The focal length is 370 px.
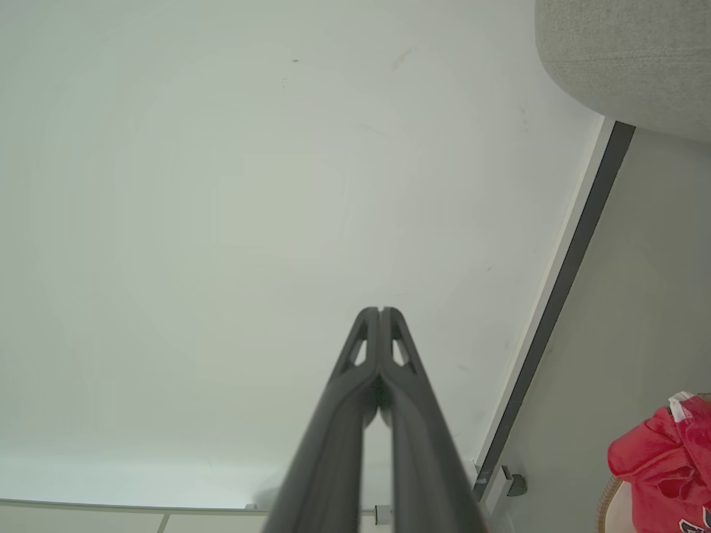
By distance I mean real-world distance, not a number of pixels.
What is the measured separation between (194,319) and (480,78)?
0.729 m

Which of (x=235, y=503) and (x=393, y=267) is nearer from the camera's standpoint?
(x=393, y=267)

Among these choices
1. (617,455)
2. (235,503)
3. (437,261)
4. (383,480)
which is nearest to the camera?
(617,455)

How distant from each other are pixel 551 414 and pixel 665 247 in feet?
1.519

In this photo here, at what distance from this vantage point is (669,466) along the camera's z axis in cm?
33.0

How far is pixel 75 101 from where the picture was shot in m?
0.610

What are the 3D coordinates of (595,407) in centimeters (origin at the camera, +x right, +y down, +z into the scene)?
(47.0, 27.6, 65.1)

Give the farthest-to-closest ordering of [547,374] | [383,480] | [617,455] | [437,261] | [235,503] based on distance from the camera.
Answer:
[235,503]
[383,480]
[547,374]
[437,261]
[617,455]

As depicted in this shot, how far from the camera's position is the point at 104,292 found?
778 millimetres

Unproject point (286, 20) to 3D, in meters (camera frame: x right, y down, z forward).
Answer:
(-0.101, -0.363, 0.562)

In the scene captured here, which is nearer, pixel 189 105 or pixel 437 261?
pixel 189 105

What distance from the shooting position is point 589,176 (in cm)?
64.7

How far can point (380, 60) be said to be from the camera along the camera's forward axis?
0.583 metres

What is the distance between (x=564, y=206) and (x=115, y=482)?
56.65 inches

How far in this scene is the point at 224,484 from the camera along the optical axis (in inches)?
42.82

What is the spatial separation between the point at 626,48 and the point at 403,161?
0.434 m

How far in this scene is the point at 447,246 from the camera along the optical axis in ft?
2.377

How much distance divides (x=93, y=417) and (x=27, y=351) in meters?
0.236

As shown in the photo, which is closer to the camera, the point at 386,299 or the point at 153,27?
the point at 153,27

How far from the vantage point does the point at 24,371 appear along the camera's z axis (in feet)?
2.883

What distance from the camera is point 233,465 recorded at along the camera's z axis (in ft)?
3.426

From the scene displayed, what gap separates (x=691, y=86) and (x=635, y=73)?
0.046 m

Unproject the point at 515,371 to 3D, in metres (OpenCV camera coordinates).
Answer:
(0.399, 0.264, 0.864)
